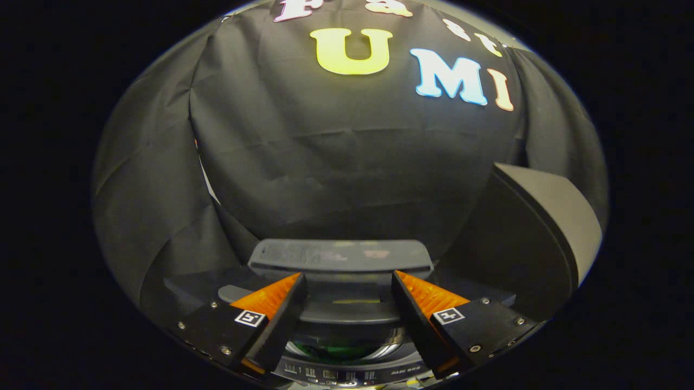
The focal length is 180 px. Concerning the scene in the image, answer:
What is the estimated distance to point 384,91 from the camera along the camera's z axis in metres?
0.510

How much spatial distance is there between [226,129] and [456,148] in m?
0.883

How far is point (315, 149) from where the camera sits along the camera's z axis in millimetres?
594

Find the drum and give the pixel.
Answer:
[341,350]

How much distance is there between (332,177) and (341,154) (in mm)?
105

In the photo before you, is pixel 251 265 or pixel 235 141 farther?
pixel 235 141

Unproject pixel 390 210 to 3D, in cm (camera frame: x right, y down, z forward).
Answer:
(17.4, 4.4, 76.5)

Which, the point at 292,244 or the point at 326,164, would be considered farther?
the point at 326,164

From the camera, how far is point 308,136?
1.840 ft

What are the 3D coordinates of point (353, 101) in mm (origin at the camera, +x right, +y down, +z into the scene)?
(8, -404, 524)

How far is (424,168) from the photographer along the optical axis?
67.4 cm

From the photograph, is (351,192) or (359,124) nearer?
(359,124)

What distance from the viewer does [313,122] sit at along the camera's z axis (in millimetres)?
538

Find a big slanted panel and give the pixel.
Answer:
[547, 216]

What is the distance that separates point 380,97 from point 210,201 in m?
0.779

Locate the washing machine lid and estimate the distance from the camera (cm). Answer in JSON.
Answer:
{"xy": [340, 255], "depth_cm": 33.1}

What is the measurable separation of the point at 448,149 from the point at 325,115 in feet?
1.681

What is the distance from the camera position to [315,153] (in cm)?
60.2

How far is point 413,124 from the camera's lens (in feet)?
1.907

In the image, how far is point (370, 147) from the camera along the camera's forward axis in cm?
62.2
